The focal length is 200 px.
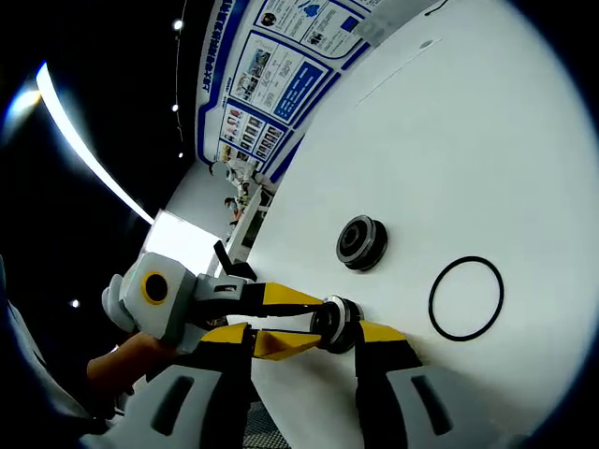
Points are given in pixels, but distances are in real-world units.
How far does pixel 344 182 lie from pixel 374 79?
353 mm

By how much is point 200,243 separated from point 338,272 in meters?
4.129

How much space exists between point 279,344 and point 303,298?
40mm

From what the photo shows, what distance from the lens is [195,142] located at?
3.309m

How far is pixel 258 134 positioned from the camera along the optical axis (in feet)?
9.269

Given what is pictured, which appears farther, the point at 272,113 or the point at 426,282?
the point at 272,113

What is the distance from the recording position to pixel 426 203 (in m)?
0.120

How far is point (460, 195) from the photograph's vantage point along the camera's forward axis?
0.094 metres

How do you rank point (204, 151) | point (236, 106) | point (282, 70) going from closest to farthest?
point (282, 70) < point (236, 106) < point (204, 151)

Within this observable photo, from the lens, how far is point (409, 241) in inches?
4.80

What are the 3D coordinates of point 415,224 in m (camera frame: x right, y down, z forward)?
(0.078, -0.006, 0.123)

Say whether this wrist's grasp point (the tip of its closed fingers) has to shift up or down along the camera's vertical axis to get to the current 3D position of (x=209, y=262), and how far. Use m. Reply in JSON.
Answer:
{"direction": "down", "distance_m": 0.559}

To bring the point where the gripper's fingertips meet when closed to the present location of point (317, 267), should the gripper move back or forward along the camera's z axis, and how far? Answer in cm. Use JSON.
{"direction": "forward", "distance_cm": 9.3}

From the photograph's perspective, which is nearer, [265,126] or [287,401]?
[287,401]

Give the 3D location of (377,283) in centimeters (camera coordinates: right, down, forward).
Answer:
(5.3, 3.7, 13.1)

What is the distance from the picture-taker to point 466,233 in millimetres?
83

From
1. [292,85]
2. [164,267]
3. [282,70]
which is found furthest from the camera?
[292,85]

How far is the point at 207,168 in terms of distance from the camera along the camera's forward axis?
402.0cm

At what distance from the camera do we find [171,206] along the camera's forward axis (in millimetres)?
3586

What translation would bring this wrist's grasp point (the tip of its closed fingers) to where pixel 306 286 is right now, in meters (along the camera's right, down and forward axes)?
(0.000, 0.001, 0.096)

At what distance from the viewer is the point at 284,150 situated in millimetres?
3048

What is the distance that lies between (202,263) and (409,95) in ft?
13.649

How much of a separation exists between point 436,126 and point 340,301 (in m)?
0.174

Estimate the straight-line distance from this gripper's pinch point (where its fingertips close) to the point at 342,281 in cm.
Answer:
5.6

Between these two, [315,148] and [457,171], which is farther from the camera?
[315,148]

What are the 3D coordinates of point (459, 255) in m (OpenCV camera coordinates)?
(0.085, 0.013, 0.083)

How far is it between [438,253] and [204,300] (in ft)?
0.589
